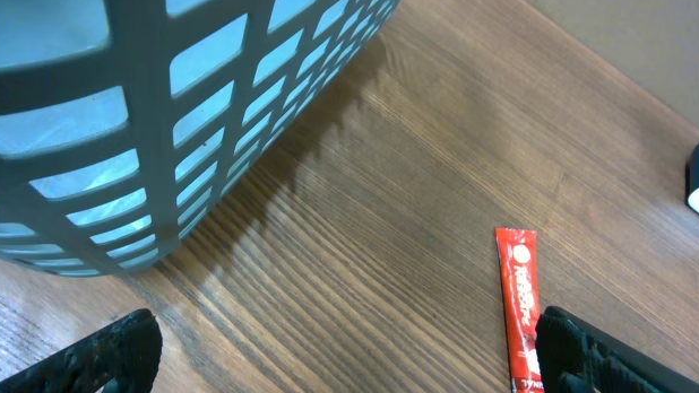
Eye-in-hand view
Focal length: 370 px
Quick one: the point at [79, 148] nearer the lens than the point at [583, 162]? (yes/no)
yes
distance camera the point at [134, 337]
82 mm
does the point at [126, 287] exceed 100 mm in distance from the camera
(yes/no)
yes
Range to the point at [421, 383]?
231 mm
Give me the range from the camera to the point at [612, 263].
337 mm
